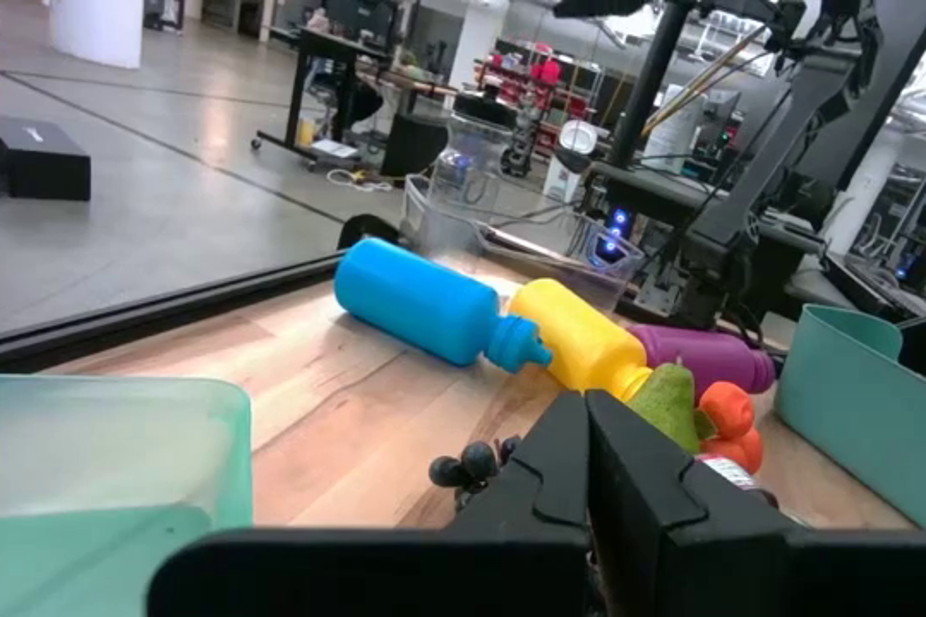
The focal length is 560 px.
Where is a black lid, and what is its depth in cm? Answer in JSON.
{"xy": [474, 105], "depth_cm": 59.5}
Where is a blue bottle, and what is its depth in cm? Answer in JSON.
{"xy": [405, 293], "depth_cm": 47.0}
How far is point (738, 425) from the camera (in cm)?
42.6
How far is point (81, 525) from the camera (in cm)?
25.1
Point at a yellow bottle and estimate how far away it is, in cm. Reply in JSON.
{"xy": [601, 360], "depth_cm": 46.2}
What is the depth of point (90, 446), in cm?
27.7
